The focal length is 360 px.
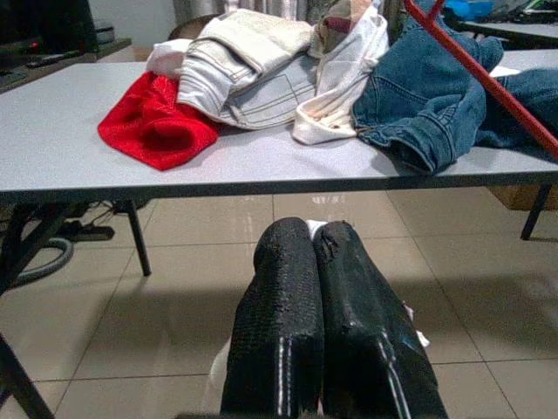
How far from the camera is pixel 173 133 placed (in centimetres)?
37.2

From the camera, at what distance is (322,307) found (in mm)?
65

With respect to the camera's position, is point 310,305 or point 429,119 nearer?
point 310,305

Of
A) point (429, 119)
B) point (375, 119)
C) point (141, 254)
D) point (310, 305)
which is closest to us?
point (310, 305)

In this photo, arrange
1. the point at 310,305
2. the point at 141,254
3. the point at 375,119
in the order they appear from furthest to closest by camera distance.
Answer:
the point at 141,254 → the point at 375,119 → the point at 310,305

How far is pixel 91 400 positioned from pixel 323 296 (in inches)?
39.02

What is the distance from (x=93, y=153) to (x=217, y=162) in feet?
0.504

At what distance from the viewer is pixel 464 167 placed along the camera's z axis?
0.358 metres

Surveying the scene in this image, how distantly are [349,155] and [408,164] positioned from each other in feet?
0.207

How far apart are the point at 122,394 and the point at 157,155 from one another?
0.729m

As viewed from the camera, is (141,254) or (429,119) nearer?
(429,119)

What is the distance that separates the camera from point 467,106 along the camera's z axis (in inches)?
14.11

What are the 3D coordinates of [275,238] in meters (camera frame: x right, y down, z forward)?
(-0.001, 0.007, 0.081)

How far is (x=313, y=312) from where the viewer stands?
0.199 ft

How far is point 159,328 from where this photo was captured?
3.281 ft

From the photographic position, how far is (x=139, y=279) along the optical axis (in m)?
1.140

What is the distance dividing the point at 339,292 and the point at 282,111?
41.7cm

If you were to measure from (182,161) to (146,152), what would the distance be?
1.87 inches

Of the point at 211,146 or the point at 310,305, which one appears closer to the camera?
the point at 310,305

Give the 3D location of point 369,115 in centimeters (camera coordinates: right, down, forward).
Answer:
(10.8, -11.3, 43.1)

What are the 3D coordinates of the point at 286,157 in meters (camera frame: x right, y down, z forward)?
(0.007, -0.055, 0.384)

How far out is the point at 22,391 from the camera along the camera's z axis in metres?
0.618

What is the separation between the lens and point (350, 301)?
0.063 meters
